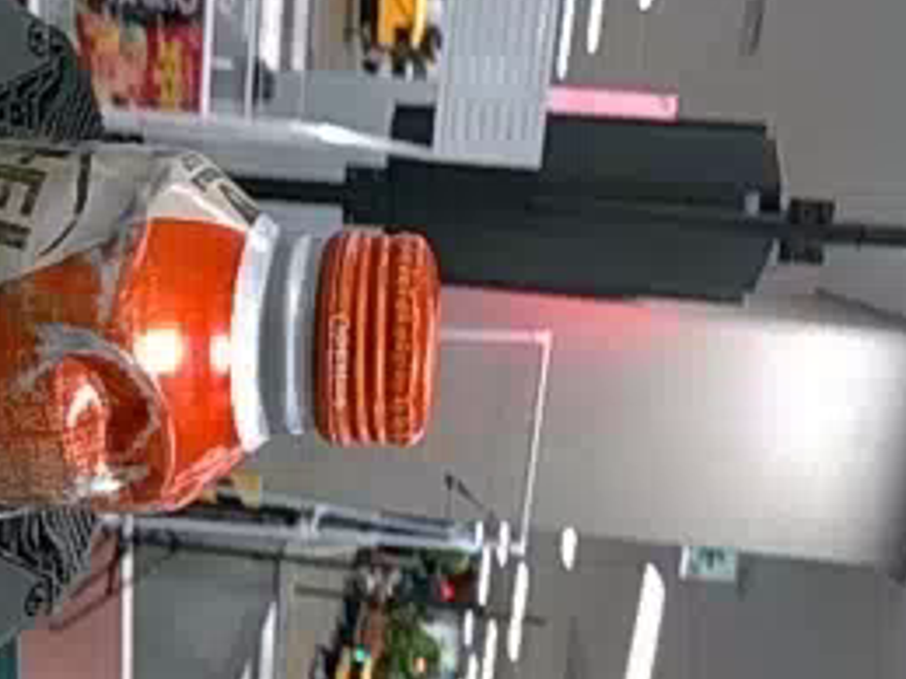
[request] Suppose the robot wants the orange bottle near <47, 327> dead centre in its view. Should it rotate the camera right or left?
[reply] left
[request] To list the orange-red cap near <376, 278> after the orange bottle near <47, 327> when naming things across the image from one edge to the other, which edge, left or right, do you begin at?
[reply] left
